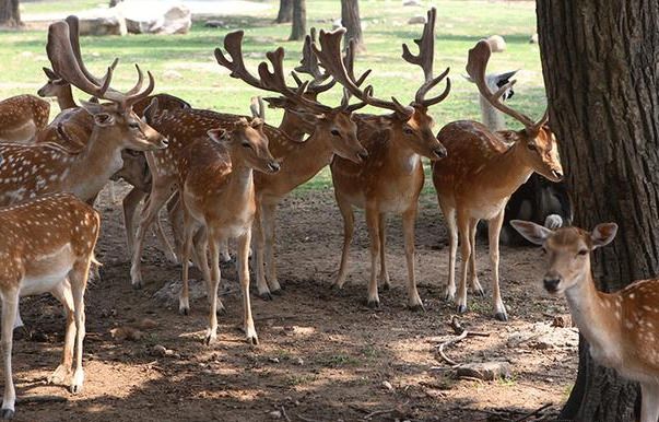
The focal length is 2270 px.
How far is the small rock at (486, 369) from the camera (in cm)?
1332.5
